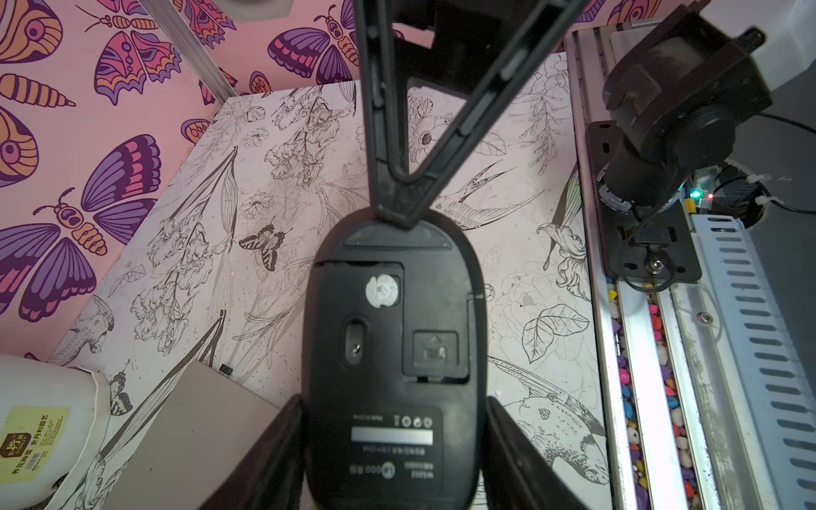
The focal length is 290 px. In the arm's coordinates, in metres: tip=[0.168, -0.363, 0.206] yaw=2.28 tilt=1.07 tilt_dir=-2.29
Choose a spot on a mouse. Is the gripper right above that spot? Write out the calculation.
Mouse: at (393, 308)
Spot straight below the gripper: (395, 411)
Error right in the picture ~ 0.006 m
Error up in the picture ~ 0.022 m
Picture right, in the arm's axes = (cos(yaw), sin(yaw)) = (cos(2.28), sin(2.28)) = (-0.651, 0.759)
Picture up, in the arm's axes = (-sin(yaw), cos(yaw)) = (-0.759, -0.651)
Move = error right * picture right + error up * picture up = 0.006 * (-0.651, 0.759) + 0.022 * (-0.759, -0.651) = (-0.021, -0.010) m
New position = tip + move = (0.168, -0.363) + (-0.021, -0.010) = (0.147, -0.373) m
Distance to move = sqrt((-0.021)**2 + (-0.010)**2) = 0.023 m
Lined up (within 0.02 m)? 0.023 >= 0.02, so no
